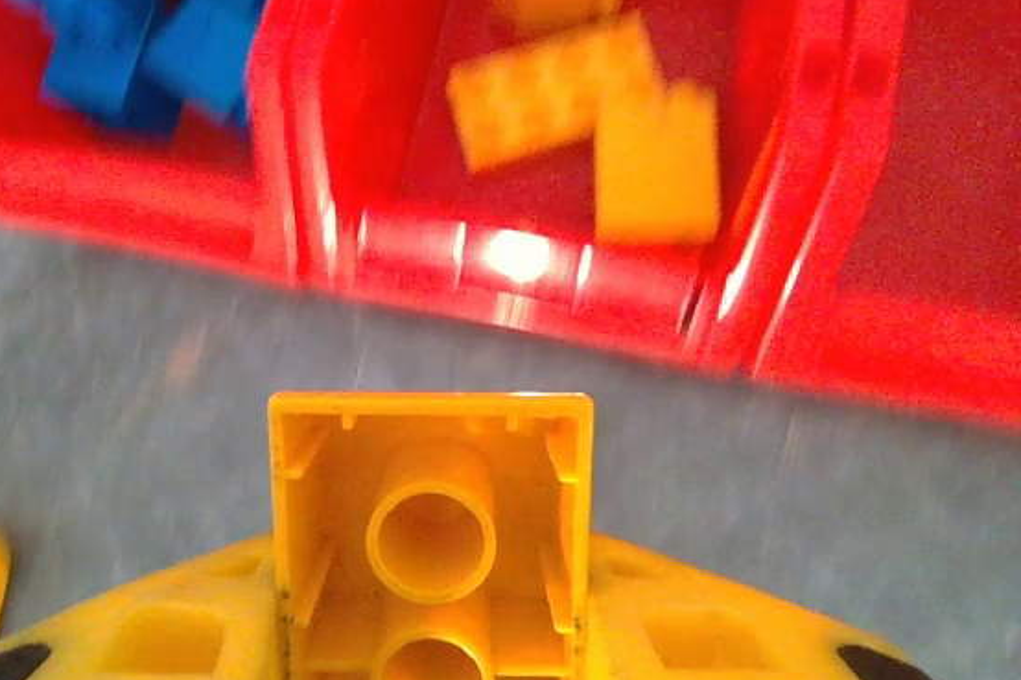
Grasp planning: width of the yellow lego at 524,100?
3.4 cm
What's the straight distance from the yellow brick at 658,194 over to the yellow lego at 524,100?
5.8 cm
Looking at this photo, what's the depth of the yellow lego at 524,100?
22.7 cm
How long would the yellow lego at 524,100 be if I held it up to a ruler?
6.4 cm
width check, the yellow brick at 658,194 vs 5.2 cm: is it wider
no
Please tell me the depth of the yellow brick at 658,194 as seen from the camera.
19.3 cm
